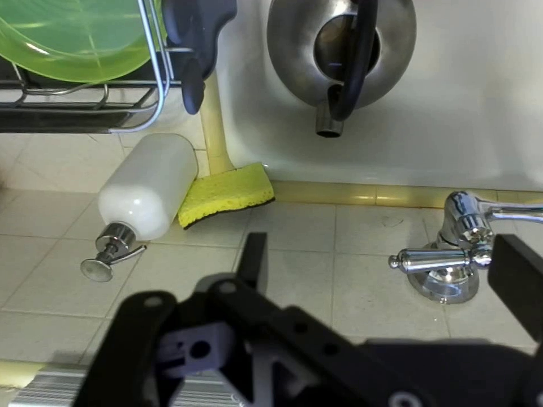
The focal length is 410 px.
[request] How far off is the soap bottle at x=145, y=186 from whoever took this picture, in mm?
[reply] I'd say 428 mm.
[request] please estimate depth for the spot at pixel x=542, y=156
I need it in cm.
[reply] Approximately 59.0 cm.
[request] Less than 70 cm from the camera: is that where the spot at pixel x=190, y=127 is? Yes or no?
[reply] yes
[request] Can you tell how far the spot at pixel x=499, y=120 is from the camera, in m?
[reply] 0.600 m from the camera.
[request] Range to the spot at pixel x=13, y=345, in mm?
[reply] It's 396 mm away.
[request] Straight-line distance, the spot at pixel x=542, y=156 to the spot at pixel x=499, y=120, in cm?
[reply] Estimated: 8.2 cm.
